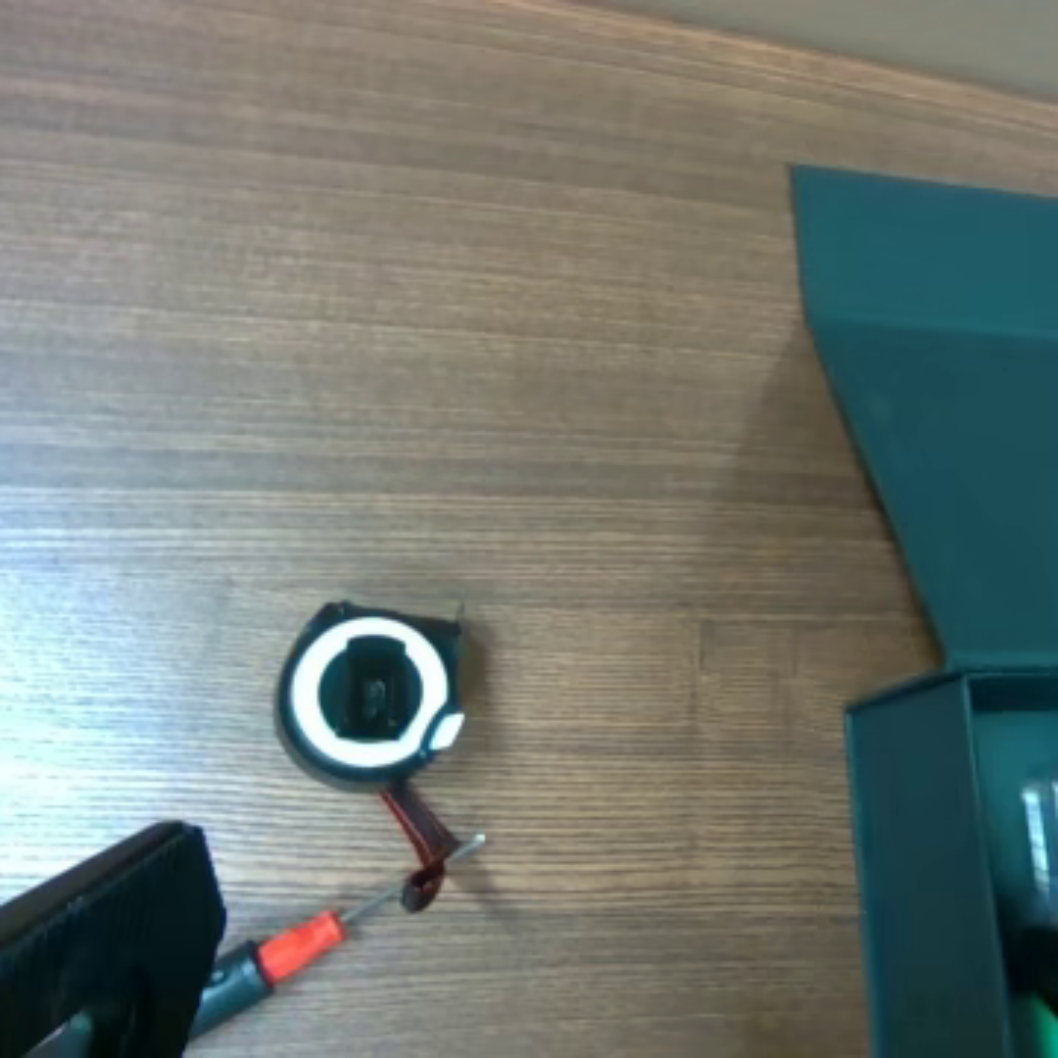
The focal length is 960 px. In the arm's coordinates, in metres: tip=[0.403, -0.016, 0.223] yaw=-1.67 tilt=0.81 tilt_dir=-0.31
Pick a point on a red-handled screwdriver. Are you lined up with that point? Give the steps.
Red-handled screwdriver: pixel (257, 965)
Going straight down, the gripper lands at: (514, 859)
Error right in the image ≈ -0.073 m
Error up in the image ≈ -0.030 m
Image right, in the arm's axes = (cos(yaw), sin(yaw)) = (cos(-1.67), sin(-1.67)) = (-0.099, -0.995)
Image up, in the arm's axes = (-sin(yaw), cos(yaw)) = (0.995, -0.099)
Move = error right * image right + error up * image up = -0.073 * (-0.099, -0.995) + (-0.030) * (0.995, -0.099) = (-0.023, 0.076) m
Goal = tip + move = (0.403, -0.016) + (-0.023, 0.076) = (0.380, 0.060) m
Distance to move = sqrt((-0.023)^2 + 0.076^2) = 0.079 m
Lined up (within 0.02 m)? 0.079 >= 0.02, so no
